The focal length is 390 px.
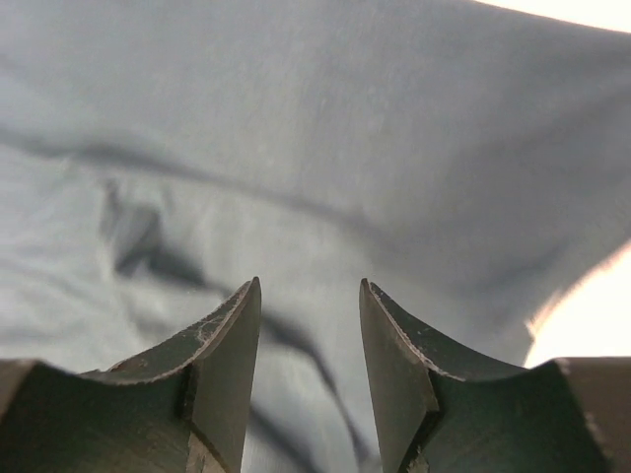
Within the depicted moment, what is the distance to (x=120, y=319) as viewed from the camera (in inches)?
10.11

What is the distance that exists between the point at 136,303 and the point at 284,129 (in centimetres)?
15.1

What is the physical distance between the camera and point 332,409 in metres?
0.224

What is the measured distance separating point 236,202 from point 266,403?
0.416ft

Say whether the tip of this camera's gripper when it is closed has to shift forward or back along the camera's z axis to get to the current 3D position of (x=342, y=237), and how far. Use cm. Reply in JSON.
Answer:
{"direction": "forward", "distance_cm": 4.6}

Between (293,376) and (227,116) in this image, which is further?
(293,376)

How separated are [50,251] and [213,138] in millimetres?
152

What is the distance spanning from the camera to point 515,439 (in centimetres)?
4.2

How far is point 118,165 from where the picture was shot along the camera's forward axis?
22.3 cm

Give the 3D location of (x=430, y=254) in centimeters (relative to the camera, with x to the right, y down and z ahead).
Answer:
(5.6, 0.8, 18.5)

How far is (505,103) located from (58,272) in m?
0.286

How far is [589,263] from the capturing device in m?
0.165

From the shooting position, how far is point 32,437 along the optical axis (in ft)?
0.114

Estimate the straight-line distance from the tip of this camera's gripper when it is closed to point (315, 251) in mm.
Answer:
54

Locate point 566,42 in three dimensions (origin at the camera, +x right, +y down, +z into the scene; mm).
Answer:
(97, -75, 147)

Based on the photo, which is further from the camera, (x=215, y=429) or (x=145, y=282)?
(x=145, y=282)

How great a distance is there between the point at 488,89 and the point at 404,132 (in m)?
0.038

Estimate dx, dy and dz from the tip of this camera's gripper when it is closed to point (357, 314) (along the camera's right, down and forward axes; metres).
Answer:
(0.025, 0.020, 0.055)

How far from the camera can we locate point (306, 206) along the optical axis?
0.644 feet

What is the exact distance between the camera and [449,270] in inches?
7.23

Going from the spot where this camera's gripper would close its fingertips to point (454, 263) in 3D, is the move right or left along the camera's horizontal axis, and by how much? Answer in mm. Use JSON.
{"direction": "right", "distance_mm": 68}

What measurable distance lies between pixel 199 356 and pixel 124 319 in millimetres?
206

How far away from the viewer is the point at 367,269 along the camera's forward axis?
19.6cm

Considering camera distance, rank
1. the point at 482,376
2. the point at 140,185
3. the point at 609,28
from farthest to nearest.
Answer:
the point at 140,185, the point at 609,28, the point at 482,376

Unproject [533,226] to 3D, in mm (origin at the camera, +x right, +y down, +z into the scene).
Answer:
(97, -5, 168)

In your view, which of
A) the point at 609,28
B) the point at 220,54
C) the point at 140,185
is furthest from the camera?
the point at 140,185

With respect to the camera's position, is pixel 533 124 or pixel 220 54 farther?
pixel 220 54
